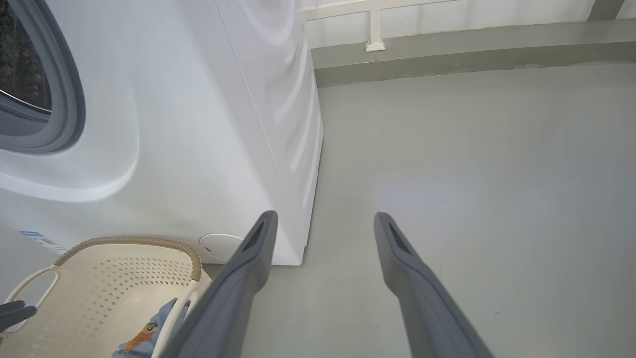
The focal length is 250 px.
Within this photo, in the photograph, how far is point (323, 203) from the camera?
1.755 ft

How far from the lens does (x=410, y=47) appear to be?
34.79 inches

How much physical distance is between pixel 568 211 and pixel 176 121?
607mm

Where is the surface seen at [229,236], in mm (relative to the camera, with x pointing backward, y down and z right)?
(-365, 87, -129)

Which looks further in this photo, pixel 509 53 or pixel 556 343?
pixel 509 53

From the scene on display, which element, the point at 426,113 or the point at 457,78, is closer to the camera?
the point at 426,113

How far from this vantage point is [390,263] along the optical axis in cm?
8.8

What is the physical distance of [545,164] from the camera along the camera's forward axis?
49.7 cm

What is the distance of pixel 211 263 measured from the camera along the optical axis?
1.461 feet

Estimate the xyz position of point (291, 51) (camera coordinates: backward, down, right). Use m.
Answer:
(-0.401, -0.205, -0.042)

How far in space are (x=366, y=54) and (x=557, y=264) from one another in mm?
802

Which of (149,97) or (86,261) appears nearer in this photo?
(149,97)

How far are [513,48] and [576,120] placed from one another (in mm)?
328

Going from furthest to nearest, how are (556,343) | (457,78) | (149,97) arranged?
(457,78) → (556,343) → (149,97)

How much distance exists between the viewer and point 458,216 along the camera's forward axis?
0.452m

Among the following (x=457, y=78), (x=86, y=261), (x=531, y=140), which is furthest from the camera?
(x=457, y=78)

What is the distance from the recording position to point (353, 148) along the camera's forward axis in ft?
2.126

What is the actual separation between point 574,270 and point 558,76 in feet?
2.233

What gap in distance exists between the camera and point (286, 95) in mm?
366

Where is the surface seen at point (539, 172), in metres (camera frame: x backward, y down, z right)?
(-0.487, -0.011, 0.448)

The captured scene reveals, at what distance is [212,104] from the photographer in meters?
0.205

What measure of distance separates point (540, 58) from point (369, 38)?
56.6 centimetres

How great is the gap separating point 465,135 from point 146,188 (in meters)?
0.660
